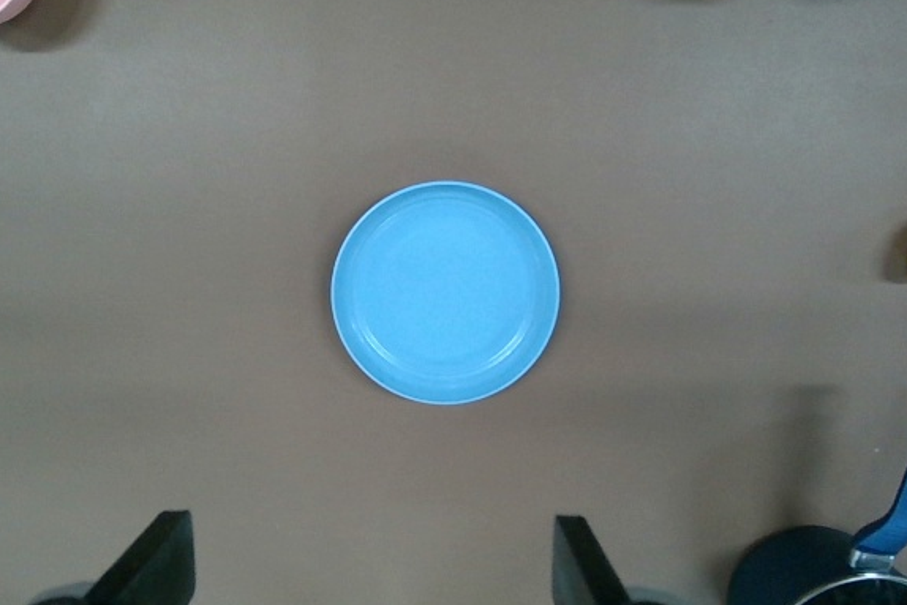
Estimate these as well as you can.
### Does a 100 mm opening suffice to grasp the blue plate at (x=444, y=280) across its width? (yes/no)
no

